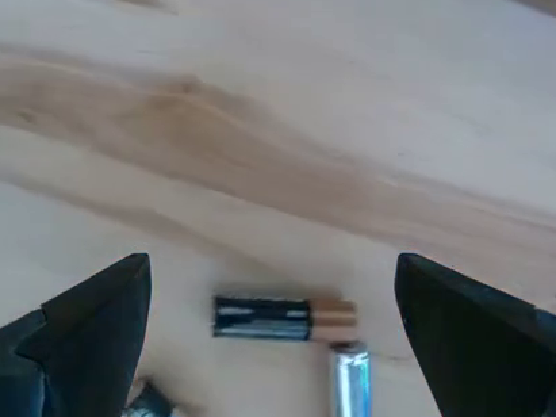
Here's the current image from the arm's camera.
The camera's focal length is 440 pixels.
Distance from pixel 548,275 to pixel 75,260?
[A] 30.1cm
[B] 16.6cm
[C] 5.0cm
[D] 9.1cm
B
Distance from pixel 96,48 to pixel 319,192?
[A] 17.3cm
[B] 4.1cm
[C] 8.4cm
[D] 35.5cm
C
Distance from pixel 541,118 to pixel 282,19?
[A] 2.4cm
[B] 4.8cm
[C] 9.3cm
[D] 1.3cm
C
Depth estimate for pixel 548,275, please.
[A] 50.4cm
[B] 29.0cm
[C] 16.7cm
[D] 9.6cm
C
